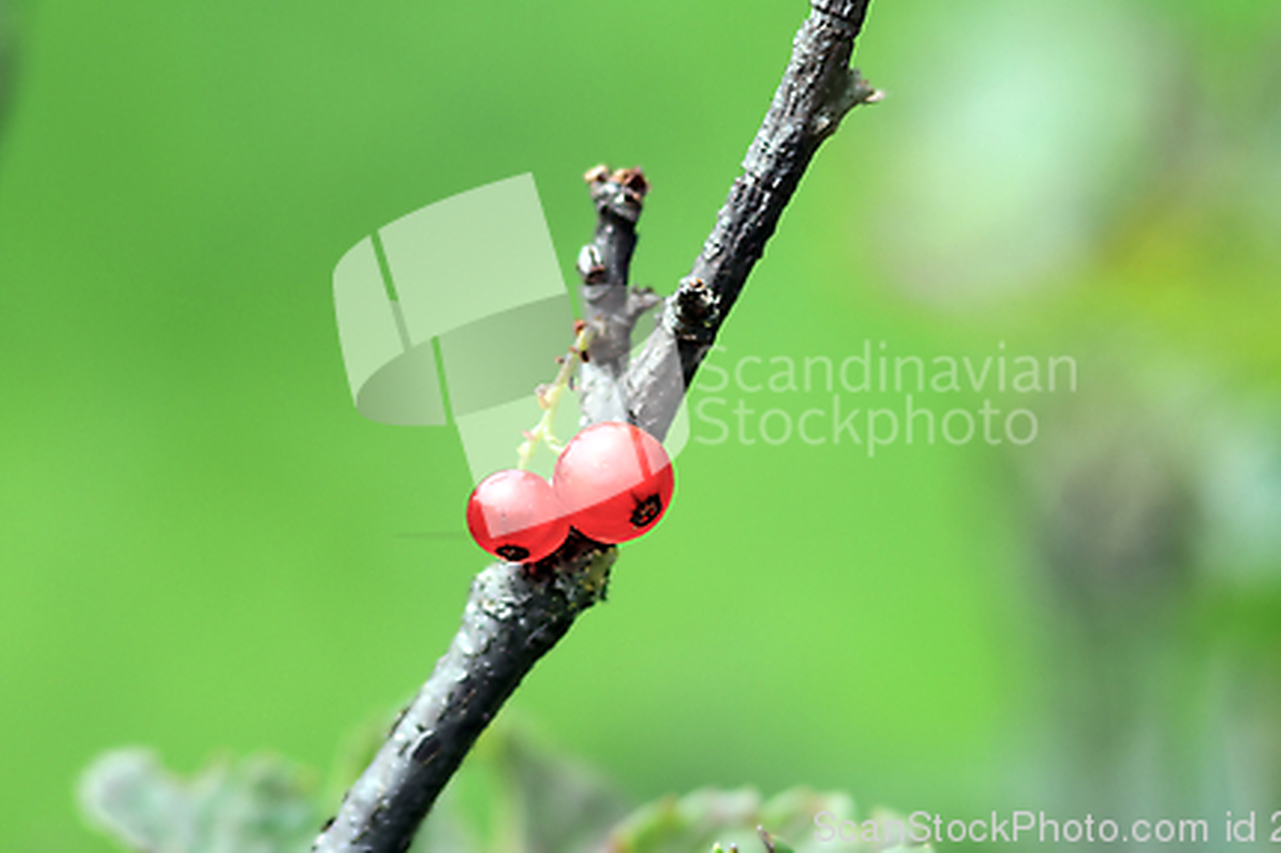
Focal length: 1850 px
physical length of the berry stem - 1.2 centimetres.
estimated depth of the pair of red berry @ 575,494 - 13.2 centimetres.
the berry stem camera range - 14.1 centimetres.
